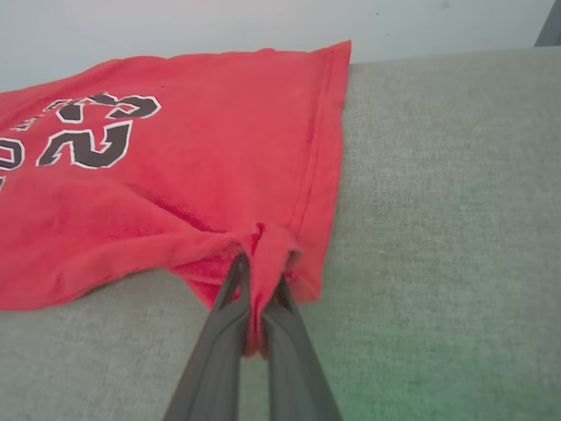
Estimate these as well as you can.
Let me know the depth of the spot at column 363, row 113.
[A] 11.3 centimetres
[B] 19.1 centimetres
B
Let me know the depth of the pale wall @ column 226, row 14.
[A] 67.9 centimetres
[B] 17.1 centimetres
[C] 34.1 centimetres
C
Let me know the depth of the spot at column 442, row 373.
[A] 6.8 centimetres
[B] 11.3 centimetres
B
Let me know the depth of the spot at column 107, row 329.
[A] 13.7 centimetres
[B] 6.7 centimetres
A
